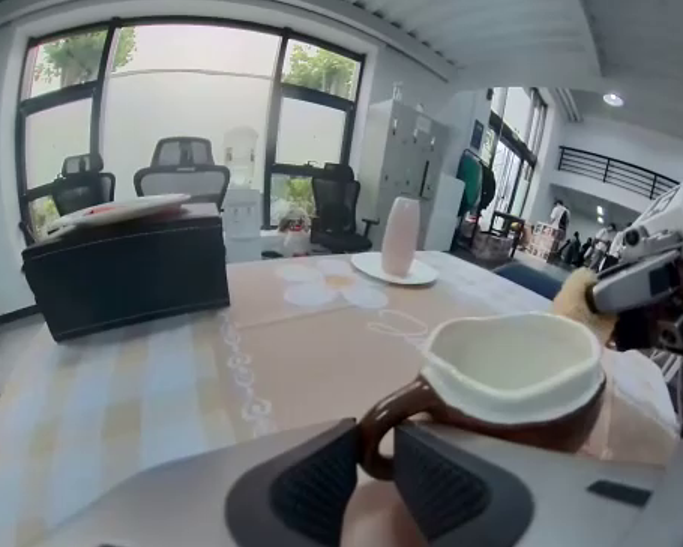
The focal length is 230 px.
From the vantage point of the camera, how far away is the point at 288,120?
7.467ft

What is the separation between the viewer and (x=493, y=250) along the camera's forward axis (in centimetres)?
278.9

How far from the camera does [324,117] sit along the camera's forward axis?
2.427 metres

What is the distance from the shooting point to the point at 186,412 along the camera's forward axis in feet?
0.392

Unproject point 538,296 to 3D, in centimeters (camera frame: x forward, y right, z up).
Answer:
(37.7, 41.9, -3.7)

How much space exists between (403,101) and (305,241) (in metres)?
1.765

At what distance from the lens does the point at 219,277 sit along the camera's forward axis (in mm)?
231

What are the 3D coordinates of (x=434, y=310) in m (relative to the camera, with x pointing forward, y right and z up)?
(0.278, 0.122, -0.047)

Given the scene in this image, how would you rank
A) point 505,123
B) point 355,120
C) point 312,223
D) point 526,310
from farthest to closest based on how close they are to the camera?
point 505,123
point 355,120
point 312,223
point 526,310

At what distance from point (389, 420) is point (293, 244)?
7.381 ft

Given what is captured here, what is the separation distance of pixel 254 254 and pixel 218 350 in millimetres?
2015

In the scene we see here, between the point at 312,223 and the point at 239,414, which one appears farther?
the point at 312,223

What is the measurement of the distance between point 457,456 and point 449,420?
1.28 inches

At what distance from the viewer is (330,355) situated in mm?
186

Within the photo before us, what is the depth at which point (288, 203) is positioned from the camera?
2.565 metres

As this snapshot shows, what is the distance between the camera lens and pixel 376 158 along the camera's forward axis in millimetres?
2221

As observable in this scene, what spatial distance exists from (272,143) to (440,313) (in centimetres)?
261.5

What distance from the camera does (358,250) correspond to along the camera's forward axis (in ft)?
7.288

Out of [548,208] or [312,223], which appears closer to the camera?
[312,223]

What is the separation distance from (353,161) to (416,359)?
2.777 m

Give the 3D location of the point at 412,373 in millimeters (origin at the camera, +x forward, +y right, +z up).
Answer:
(169, 57, -82)

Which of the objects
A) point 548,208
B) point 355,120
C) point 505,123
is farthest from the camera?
point 548,208
